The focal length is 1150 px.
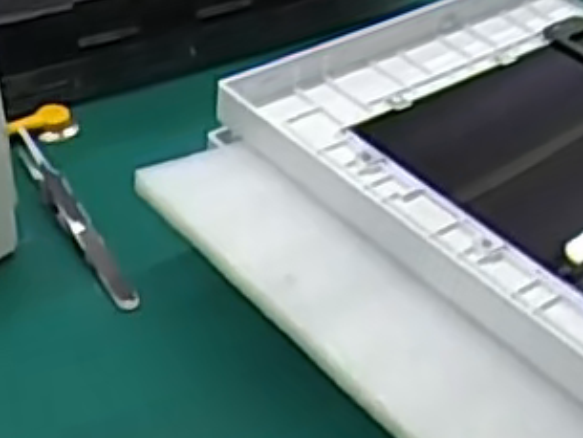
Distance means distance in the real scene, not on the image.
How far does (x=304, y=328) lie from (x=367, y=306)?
0.026 m

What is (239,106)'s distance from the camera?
0.514 metres

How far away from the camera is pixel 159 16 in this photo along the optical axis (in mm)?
598

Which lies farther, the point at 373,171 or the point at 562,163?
the point at 562,163

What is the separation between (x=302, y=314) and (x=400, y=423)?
0.058 meters

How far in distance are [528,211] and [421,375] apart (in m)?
0.992

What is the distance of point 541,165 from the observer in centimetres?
132.7

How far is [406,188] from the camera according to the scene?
492 millimetres

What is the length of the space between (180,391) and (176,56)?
24.2cm

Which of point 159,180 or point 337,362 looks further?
point 159,180

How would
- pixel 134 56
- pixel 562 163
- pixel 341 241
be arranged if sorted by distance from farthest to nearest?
pixel 562 163 → pixel 134 56 → pixel 341 241

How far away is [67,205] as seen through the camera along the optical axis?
51.2 centimetres

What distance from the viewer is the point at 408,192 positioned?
490 millimetres

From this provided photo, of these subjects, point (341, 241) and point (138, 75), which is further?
point (138, 75)

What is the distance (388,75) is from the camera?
0.562 meters

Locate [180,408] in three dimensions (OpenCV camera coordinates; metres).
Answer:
(-0.041, 0.070, 0.426)

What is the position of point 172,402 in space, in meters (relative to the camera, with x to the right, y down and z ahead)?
(-0.044, 0.068, 0.428)

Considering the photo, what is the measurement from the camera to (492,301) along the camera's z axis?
430 millimetres

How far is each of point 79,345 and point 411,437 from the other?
144mm

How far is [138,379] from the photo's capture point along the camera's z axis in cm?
43.8

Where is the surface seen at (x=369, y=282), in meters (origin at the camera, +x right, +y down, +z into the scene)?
(0.030, 0.024, 0.442)

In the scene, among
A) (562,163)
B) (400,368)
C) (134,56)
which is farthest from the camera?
(562,163)

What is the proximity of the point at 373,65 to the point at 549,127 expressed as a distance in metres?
0.757
